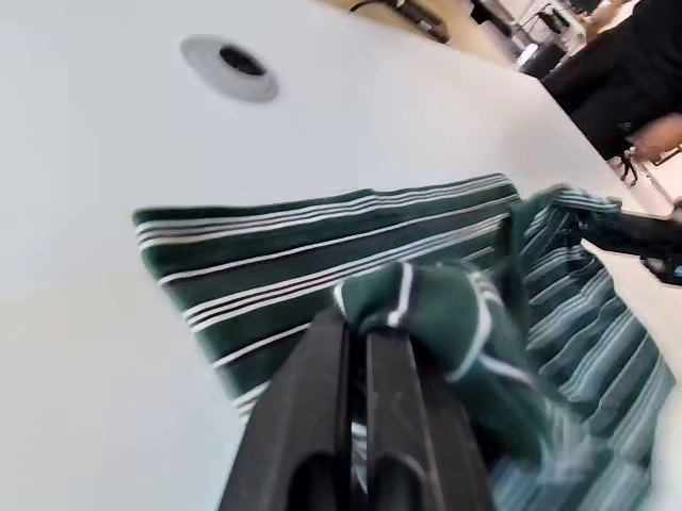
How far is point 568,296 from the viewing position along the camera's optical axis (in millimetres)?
268

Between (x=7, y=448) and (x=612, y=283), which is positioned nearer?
(x=7, y=448)

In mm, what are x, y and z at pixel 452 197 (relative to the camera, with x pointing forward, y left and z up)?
(266, -87, 63)

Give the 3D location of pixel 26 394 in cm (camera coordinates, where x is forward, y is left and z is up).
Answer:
(10.0, 10.1, -3.8)

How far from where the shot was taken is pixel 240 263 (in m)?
0.15

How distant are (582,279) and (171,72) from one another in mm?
353

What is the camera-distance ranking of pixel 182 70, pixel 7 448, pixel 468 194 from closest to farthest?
pixel 7 448
pixel 182 70
pixel 468 194

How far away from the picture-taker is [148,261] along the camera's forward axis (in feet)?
0.44

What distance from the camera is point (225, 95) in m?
0.20

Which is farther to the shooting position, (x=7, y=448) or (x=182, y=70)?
(x=182, y=70)

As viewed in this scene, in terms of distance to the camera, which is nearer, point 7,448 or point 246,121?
point 7,448

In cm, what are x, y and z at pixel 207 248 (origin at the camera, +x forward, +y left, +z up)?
(14.8, 6.4, 1.2)

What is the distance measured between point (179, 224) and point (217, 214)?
18 mm

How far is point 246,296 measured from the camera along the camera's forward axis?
0.14 m

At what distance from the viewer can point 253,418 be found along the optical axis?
0.06m

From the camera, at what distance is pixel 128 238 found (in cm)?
13.5

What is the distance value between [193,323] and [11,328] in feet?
0.18

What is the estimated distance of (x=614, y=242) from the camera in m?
0.27

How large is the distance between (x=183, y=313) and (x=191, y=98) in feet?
0.45

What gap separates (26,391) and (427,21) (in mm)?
578

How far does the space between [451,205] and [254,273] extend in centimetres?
17.4

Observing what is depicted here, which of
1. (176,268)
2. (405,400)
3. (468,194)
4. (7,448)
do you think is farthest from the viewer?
(468,194)

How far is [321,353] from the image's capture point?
68mm
